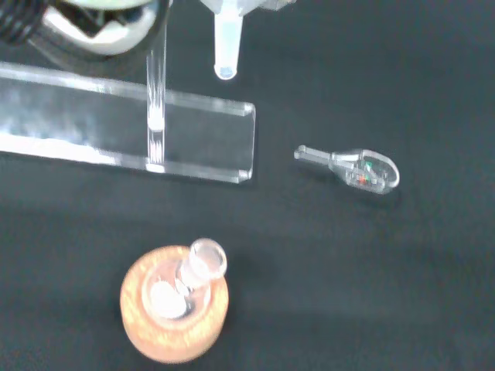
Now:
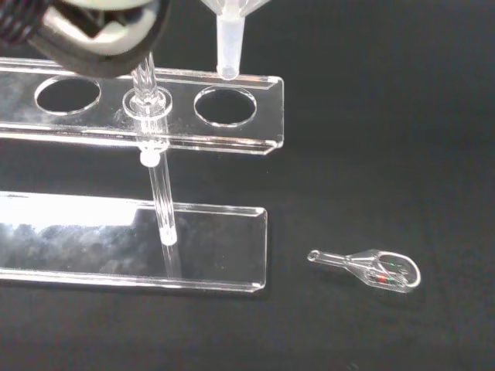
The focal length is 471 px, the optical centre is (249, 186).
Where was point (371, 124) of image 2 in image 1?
[363, 41]
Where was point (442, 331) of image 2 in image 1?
[414, 229]
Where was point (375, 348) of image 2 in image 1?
[351, 238]
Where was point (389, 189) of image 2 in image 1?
[375, 102]
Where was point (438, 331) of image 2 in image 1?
[410, 228]
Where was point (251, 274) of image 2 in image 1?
[238, 164]
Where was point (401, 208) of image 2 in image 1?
[386, 120]
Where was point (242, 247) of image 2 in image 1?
[230, 140]
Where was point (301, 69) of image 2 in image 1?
out of view
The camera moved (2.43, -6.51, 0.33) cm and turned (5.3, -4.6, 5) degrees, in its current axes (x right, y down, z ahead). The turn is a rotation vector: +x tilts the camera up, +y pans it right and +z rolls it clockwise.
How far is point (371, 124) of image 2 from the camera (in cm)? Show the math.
In image 1: (363, 41)
Lens distortion: small
Corrected for the turn = (363, 41) rotated by (-5.3, 4.6, -5) degrees = (389, 74)
Shift in y = 74 - 124 = -50 px
Pixels from centre = 74 - 186 = -112 px
Depth = (focal length × move down - pixels from centre × move ahead) / shift = (471 × (-6.51) - (-112) × 0.33) / (-50) = (-3066.21 - (-36.96)) / (-50) = -3029.25 / (-50) = 60.6 cm
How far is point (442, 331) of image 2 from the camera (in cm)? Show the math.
In image 1: (414, 229)
Lens distortion: small
Corrected for the turn = (414, 229) rotated by (-5.3, 4.6, -5) degrees = (465, 259)
Shift in y = 259 - 331 = -72 px
Pixels from centre = 259 - 186 = 73 px
Depth = (focal length × move down - pixels from centre × move ahead) / shift = (471 × (-6.51) - 73 × 0.33) / (-72) = (-3066.21 - 24.09) / (-72) = -3090.3 / (-72) = 42.9 cm
